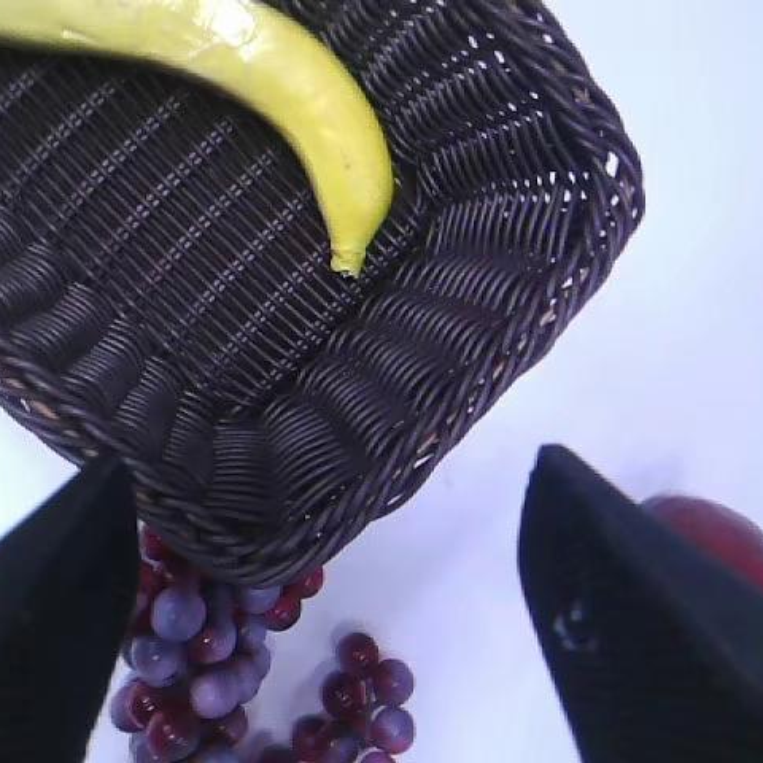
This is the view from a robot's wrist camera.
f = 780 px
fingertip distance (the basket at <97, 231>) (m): 0.22
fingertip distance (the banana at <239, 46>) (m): 0.21
